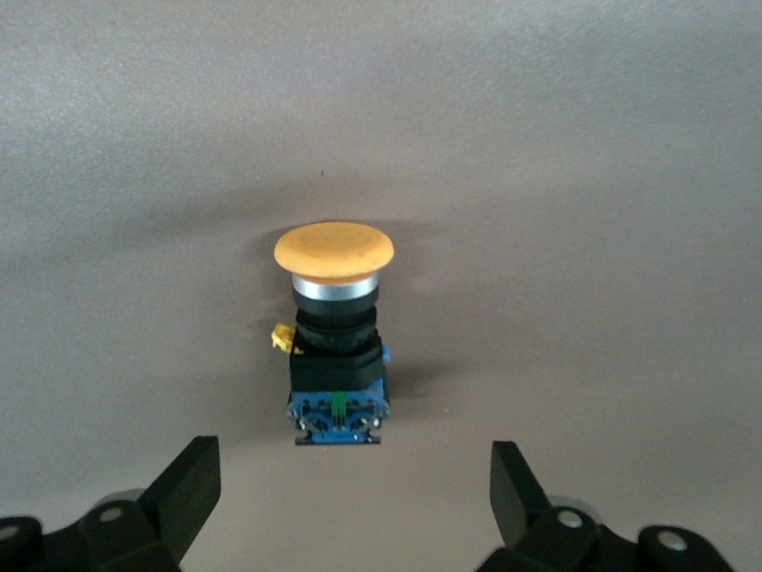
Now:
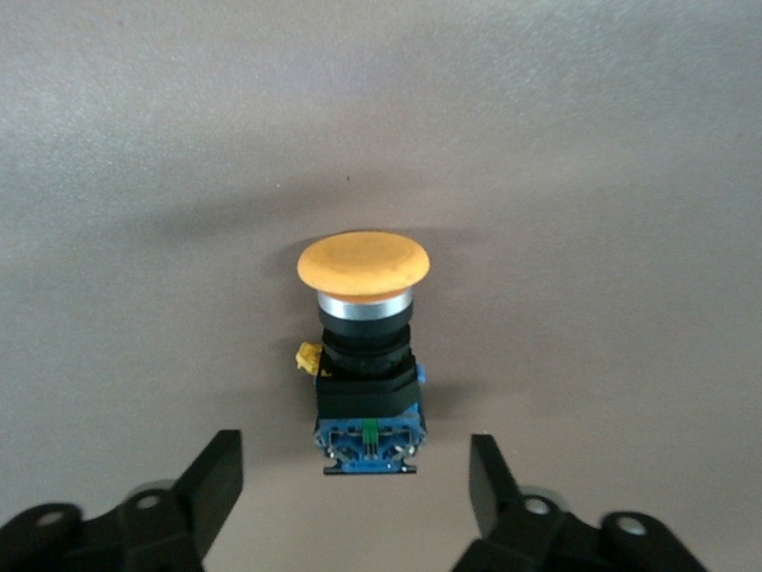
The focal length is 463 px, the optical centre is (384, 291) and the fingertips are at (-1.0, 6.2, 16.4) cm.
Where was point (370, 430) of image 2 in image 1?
[338, 403]
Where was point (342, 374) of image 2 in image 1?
[313, 351]
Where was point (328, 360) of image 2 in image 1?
[300, 338]
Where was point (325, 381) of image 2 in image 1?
[298, 358]
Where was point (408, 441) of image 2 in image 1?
[373, 414]
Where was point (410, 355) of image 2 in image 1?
[375, 335]
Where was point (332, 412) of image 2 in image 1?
[304, 386]
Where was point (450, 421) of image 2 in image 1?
[413, 398]
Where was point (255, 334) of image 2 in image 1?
[233, 315]
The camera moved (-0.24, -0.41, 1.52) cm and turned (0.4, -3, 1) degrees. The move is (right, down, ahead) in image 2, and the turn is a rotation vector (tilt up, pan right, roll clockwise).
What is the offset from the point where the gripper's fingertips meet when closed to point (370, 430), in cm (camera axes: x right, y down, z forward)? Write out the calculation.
Same point in image 1: (338, 403)
Lens distortion: small
Without the rotation = (338, 403) rotated by (-0.4, 3, -1) degrees = (364, 407)
Shift in y = 407 - 430 = -23 px
Pixels from centre = 407 - 291 = 116 px
Depth = (focal length · move down - pixels from centre · move ahead) / shift = (463 · (-0.41) - 116 · 1.52) / (-23) = (-189.83 - 176.32) / (-23) = -366.15 / (-23) = 15.9 cm
Right of the camera = (x - centre x) · depth / focal length = (370 - 384) · 15.9 / 463 = -0.5 cm
Down from the camera = (y - centre y) · depth / focal length = (430 - 291) · 15.9 / 463 = 4.8 cm
From the fingertips = (right, down, depth) - fingertips = (-0.5, 4.8, 15.9) - (-1.0, 6.2, 16.4) = (0.5, -1.4, -0.5) cm
If I closed now, would that point be between the fingertips? maybe
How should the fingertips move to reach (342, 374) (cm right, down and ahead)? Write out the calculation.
Same point in image 1: (313, 351)
Lens distortion: small
Without the rotation = (313, 351) rotated by (-0.4, 3, -1) degrees = (339, 355)
Shift in y = 355 - 374 = -19 px
Pixels from centre = 355 - 291 = 64 px
Depth = (focal length · move down - pixels from centre · move ahead) / shift = (463 · (-0.41) - 64 · 1.52) / (-19) = (-189.83 - 97.28) / (-19) = -287.11 / (-19) = 15.1 cm
Right of the camera = (x - centre x) · depth / focal length = (342 - 384) · 15.1 / 463 = -1.4 cm
Down from the camera = (y - centre y) · depth / focal length = (374 - 291) · 15.1 / 463 = 2.7 cm
From the fingertips = (right, down, depth) - fingertips = (-1.4, 2.7, 15.1) - (-1.0, 6.2, 16.4) = (-0.4, -3.5, -1.3) cm
If I closed now, would that point be between the fingertips? no
